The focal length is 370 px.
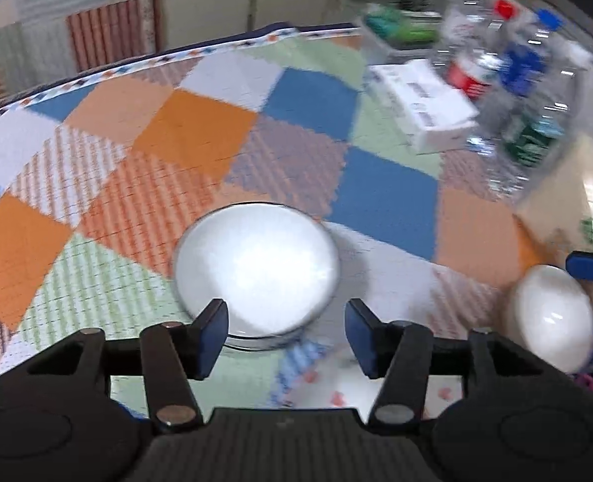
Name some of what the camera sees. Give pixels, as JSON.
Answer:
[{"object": "stacked bowls", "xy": [256, 271]}]

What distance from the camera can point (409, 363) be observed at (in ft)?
0.27

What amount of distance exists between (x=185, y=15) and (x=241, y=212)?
109.7 cm

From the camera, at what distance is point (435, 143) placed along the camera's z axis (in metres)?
0.45

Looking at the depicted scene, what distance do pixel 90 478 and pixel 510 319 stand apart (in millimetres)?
359

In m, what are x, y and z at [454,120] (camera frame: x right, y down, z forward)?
(0.204, -0.152, 0.428)

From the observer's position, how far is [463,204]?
0.43m

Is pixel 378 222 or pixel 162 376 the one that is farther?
pixel 378 222

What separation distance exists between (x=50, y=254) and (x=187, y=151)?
0.630 feet

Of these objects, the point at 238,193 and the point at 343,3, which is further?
the point at 343,3

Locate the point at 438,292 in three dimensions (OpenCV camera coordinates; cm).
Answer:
(14.6, 5.4, 36.1)

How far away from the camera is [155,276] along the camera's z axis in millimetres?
323

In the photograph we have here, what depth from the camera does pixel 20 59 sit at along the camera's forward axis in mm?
813

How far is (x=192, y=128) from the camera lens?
1.384ft

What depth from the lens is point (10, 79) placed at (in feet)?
2.75

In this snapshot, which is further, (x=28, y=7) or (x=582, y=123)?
(x=28, y=7)

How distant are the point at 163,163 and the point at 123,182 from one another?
0.05 m

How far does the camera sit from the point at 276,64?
0.51 m
